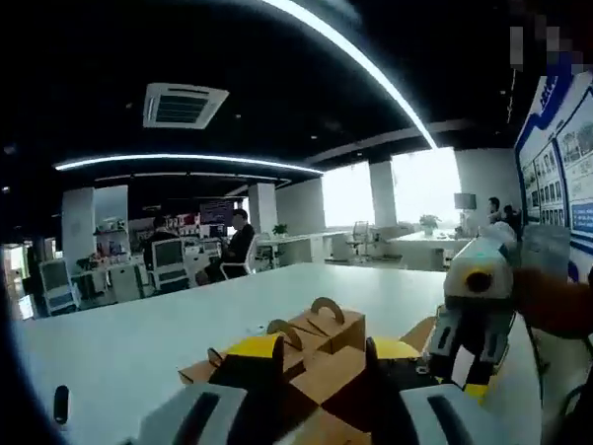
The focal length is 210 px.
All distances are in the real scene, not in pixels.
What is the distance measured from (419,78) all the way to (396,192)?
2.764 metres

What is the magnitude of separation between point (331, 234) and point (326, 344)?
444.2 cm

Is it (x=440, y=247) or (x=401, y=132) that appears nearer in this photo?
(x=440, y=247)

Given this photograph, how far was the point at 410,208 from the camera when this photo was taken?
396.8 centimetres

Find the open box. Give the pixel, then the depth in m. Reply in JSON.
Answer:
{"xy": [330, 380], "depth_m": 0.163}

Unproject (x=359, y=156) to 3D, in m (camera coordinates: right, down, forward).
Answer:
(1.439, -1.579, 4.567)

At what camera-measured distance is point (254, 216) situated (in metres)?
5.836

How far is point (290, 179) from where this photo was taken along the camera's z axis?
5.945m

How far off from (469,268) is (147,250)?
272.9 cm

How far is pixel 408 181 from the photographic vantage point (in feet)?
13.039

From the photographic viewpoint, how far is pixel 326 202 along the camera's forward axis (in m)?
5.462

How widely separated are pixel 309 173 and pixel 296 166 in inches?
33.18

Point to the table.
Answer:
(135, 344)

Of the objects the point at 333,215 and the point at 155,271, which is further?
the point at 333,215

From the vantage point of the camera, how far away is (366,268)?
983 millimetres

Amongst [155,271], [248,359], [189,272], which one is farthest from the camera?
[189,272]

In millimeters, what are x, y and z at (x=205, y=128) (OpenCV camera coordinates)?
(-1396, -1435, 2721)

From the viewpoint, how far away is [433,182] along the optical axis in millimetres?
3598

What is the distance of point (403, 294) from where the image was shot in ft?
1.873
